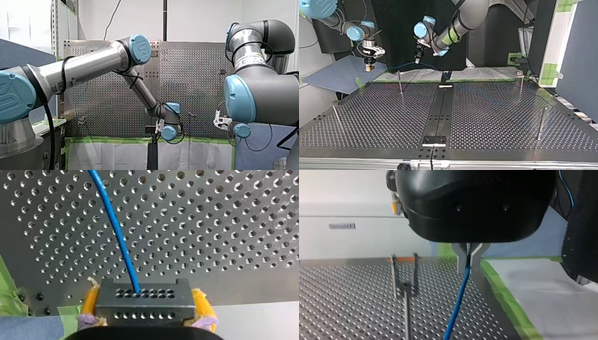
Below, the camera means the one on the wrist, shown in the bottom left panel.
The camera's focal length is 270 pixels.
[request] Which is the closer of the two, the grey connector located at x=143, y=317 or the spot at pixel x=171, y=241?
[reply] The grey connector located at x=143, y=317 is in front.
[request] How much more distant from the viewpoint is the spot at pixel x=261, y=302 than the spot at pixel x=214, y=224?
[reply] My estimate is 2.7 in.
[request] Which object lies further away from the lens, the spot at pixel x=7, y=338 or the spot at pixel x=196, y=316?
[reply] Farther: the spot at pixel x=7, y=338
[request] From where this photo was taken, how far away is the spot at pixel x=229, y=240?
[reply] Close to 13.2 in.
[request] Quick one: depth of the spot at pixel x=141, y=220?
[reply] That's 12.7 in.
